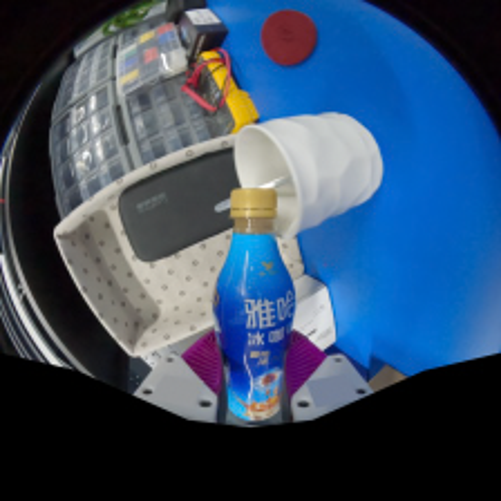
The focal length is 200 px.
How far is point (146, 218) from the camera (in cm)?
22.0
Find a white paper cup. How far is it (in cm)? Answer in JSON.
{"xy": [314, 166], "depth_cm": 9.2}
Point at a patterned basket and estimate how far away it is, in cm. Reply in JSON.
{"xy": [112, 265], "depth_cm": 27.9}
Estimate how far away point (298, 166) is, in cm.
8.9
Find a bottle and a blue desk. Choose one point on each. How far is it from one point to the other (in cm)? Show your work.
Bottle: pixel (256, 314), depth: about 9.6 cm
Blue desk: pixel (414, 224), depth: about 11.6 cm
Gap in the image plane: about 14.1 cm
Depth gap = 11.6 - 9.6 = 2.0 cm
Straight-line distance = sqrt(gap in the image plane^2 + depth gap^2) = sqrt(14.1^2 + 2.0^2) = 14.2 cm
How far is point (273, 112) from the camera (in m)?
0.20
